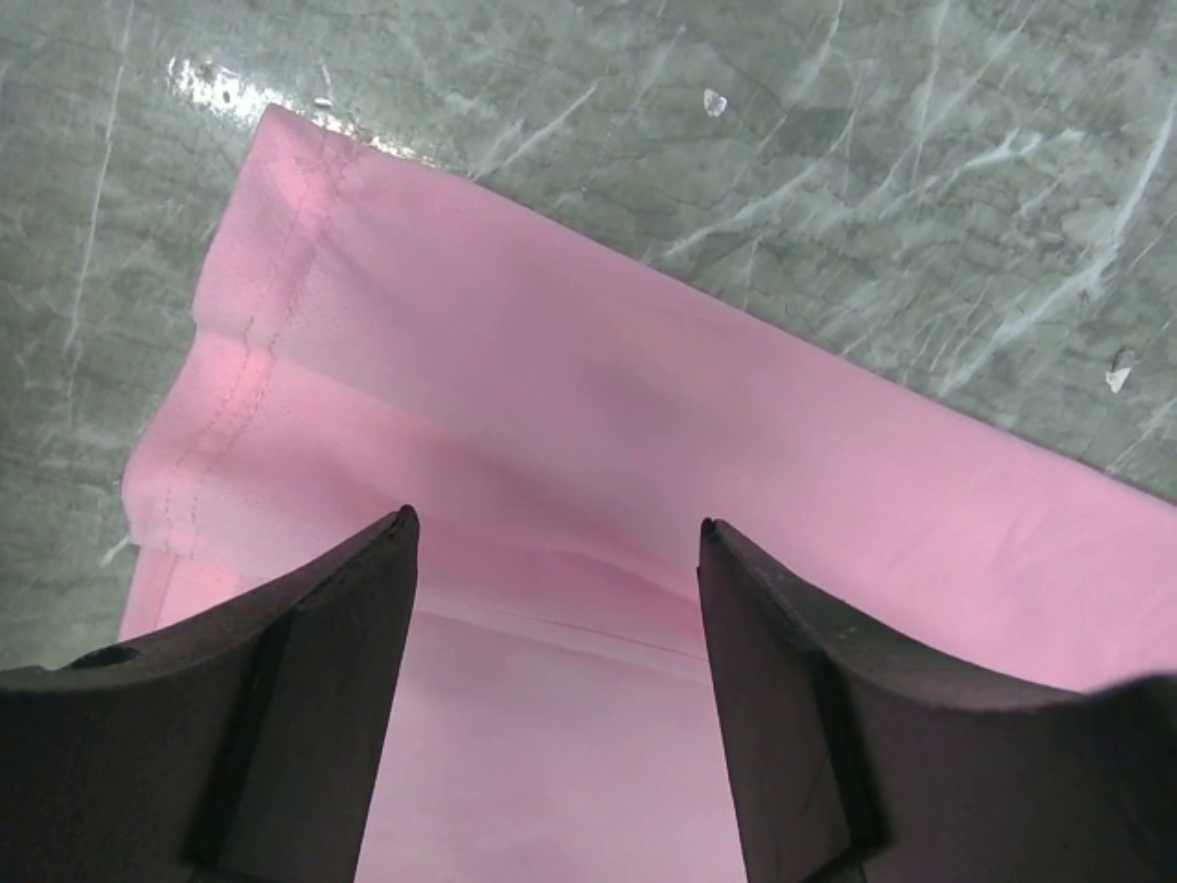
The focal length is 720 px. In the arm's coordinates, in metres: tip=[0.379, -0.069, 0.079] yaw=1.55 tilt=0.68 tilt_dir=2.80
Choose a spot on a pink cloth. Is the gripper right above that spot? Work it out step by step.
Pink cloth: at (411, 341)
Spot straight below the gripper: (511, 453)
Error right in the image ≈ -0.027 m
Error up in the image ≈ 0.033 m
Image right, in the arm's axes = (cos(yaw), sin(yaw)) = (cos(1.55), sin(1.55)) = (0.021, 1.000)
Image up, in the arm's axes = (-sin(yaw), cos(yaw)) = (-1.000, 0.021)
Move = error right × image right + error up × image up = -0.027 × (0.021, 1.000) + 0.033 × (-1.000, 0.021) = (-0.034, -0.026) m
New position = tip + move = (0.379, -0.069) + (-0.034, -0.026) = (0.345, -0.095) m
Length of the move = √((-0.034)² + (-0.026)²) = 0.043 m
Lined up (within 0.02 m)? 0.043 ≥ 0.02, so no
